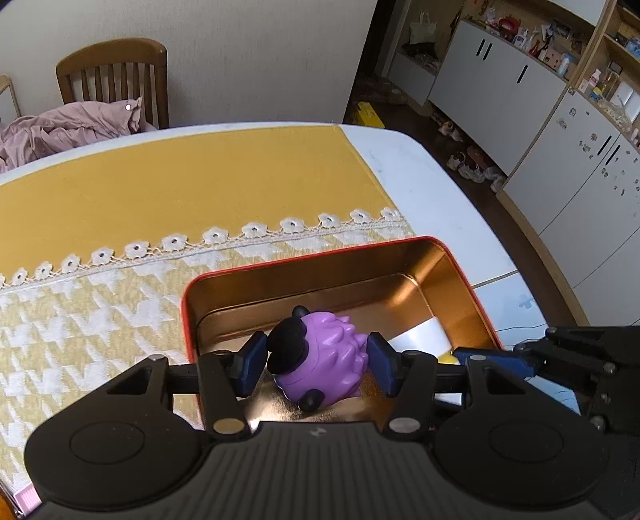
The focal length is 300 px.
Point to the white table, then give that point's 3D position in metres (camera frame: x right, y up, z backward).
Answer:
[420, 180], at (0.134, 0.113, -0.363)

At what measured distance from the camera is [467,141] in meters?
1.981

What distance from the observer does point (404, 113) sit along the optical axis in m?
2.182

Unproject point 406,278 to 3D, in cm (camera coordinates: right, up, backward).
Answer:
(7.5, -1.0, -24.6)

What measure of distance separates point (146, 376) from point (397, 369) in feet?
0.296

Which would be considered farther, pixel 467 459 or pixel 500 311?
pixel 500 311

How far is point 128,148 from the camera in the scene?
29.2 centimetres

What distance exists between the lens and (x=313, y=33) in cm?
80.6

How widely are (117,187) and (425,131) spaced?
2314 mm

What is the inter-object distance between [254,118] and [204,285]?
3.468ft

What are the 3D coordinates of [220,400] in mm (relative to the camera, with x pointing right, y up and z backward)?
(-25, -35, -70)

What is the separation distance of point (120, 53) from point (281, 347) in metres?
0.932

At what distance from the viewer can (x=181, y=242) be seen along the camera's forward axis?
0.783 feet

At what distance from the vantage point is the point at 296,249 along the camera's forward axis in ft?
0.843

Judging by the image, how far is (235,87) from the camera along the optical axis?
89.0 centimetres

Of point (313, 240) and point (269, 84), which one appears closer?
point (313, 240)

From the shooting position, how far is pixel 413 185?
0.353 meters

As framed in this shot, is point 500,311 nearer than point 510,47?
Yes

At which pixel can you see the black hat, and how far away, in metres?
(287, 345), 0.137 metres
